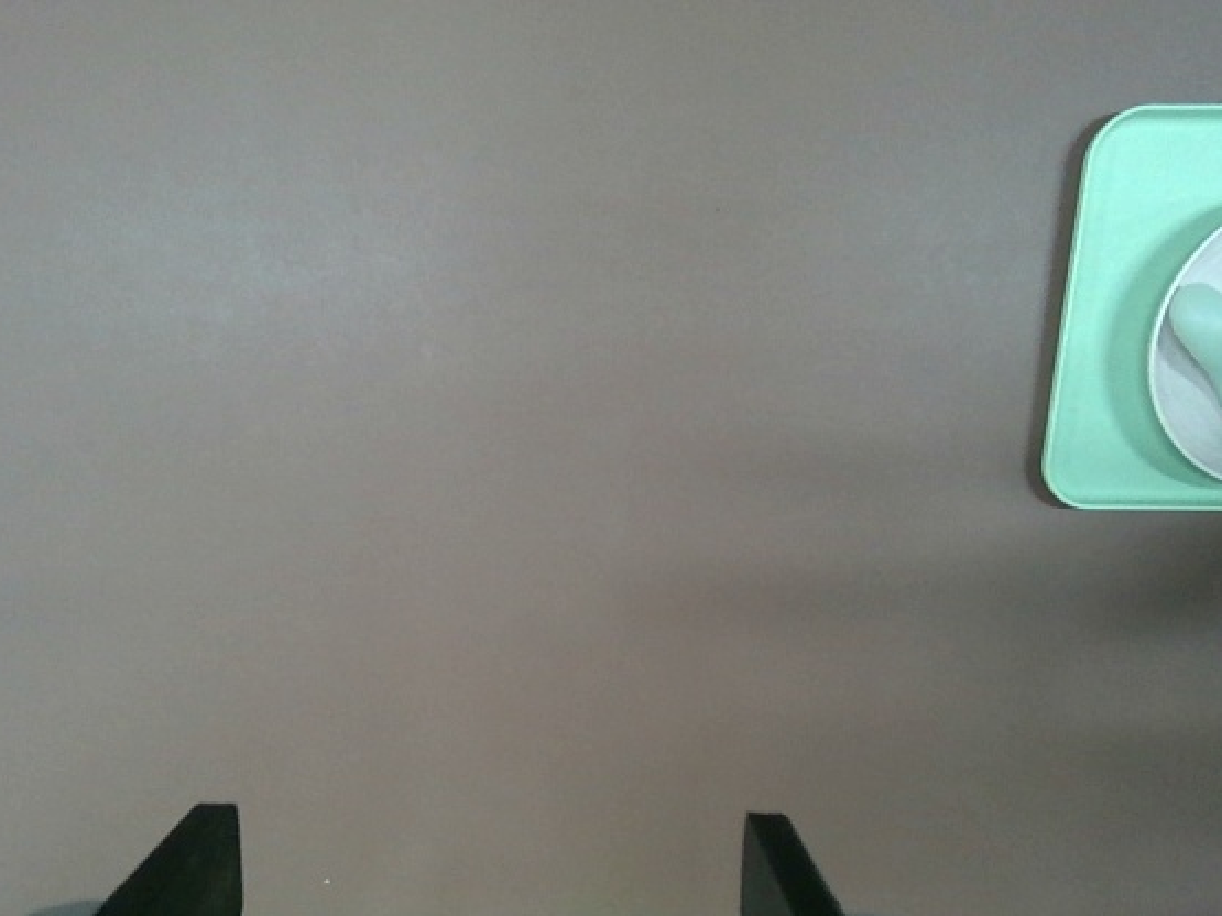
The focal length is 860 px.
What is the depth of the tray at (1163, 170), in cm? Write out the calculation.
True size ≈ 26.8 cm
Edges: (1142, 106), (1142, 507)
Apparent size = 507 - 106 = 401 px
Depth = focal length · true size / apparent size = 860 · 26.8 / 401 = 57.5 cm
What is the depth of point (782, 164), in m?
0.571
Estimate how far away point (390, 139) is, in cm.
57.3
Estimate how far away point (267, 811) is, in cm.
68.9
